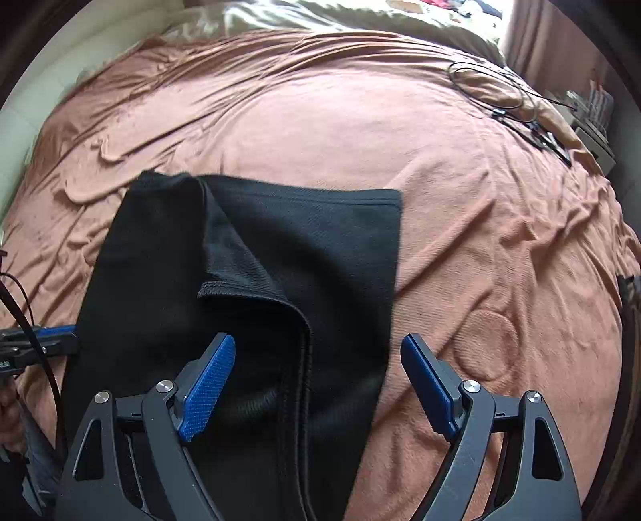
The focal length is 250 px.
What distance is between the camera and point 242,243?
0.160m

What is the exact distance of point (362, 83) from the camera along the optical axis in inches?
13.19

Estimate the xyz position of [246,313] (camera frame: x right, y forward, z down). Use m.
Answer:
(-0.042, 0.143, 0.024)

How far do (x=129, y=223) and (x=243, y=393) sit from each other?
0.178 meters

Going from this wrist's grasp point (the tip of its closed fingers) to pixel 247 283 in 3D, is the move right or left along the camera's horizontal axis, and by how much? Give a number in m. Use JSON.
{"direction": "left", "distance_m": 0.042}

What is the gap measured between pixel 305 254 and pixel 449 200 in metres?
0.148

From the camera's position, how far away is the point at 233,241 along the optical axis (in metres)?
0.159

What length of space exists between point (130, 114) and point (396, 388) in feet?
2.293

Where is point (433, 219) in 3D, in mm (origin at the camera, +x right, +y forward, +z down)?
(98, 193, -46)

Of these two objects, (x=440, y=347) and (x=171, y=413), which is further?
(x=440, y=347)

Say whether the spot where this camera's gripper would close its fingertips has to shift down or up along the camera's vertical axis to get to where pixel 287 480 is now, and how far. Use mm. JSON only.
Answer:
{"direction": "down", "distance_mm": 79}

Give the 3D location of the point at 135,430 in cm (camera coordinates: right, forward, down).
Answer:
(-6.3, 5.6, 5.4)

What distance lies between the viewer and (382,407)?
132 millimetres

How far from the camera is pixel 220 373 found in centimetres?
9.5

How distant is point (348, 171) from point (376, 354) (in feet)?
0.549

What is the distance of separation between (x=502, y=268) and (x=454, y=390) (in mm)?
155

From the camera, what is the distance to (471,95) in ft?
1.074

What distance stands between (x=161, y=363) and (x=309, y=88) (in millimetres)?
417

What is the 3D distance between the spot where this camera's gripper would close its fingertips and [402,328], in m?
0.060

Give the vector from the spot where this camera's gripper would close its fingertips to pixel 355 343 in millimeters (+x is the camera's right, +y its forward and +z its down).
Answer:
(21, 14, 5)

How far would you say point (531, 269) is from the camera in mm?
170

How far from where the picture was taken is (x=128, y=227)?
0.576 feet

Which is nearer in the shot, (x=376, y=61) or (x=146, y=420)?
(x=146, y=420)

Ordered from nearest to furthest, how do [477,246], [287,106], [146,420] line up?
[146,420]
[477,246]
[287,106]

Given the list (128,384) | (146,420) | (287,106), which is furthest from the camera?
(287,106)

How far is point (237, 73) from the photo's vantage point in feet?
1.299
